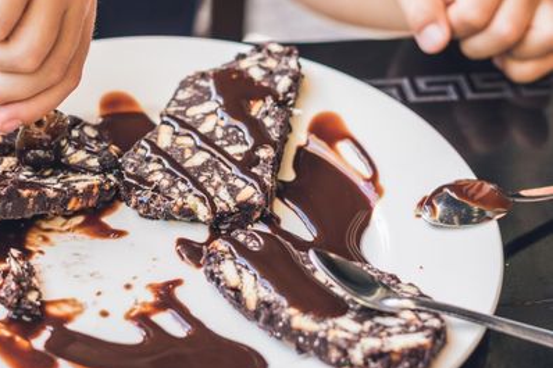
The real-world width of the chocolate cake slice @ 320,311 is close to 0.038 meters.
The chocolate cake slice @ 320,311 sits 0.510 meters from the camera.
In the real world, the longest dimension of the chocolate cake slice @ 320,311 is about 0.090 meters.
